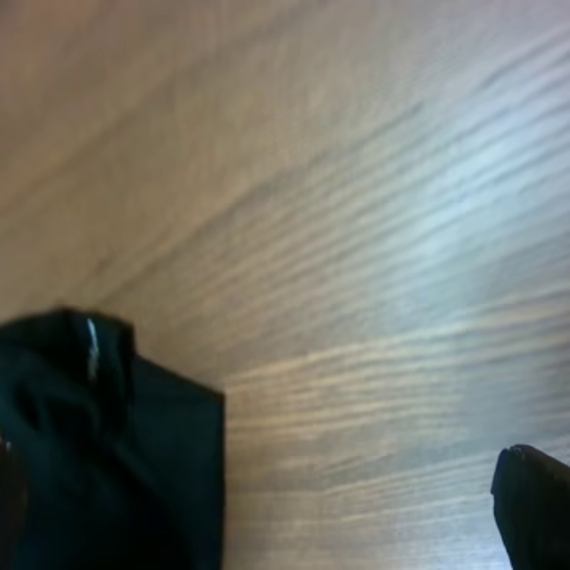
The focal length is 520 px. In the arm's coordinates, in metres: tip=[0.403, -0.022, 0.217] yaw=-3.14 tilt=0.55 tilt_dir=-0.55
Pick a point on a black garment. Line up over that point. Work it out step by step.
Black garment: at (110, 425)
Where the gripper would land: (445, 293)
Gap right in the picture ≈ -0.251 m
Gap up in the picture ≈ -0.129 m
Picture right, in the arm's axes = (cos(yaw), sin(yaw)) = (cos(-3.14), sin(-3.14)) = (-1.000, -0.002)
Picture up, in the arm's axes = (-sin(yaw), cos(yaw)) = (0.002, -1.000)
Move = gap right × picture right + gap up × picture up = -0.251 × (-1.000, -0.002) + (-0.129) × (0.002, -1.000) = (0.251, 0.130) m
Target = tip + move = (0.403, -0.022) + (0.251, 0.130) = (0.654, 0.108) m
Distance to move = √(0.251² + 0.130²) = 0.283 m
Lined up to begin with (within 0.02 m)? 0.283 ≥ 0.02, so no
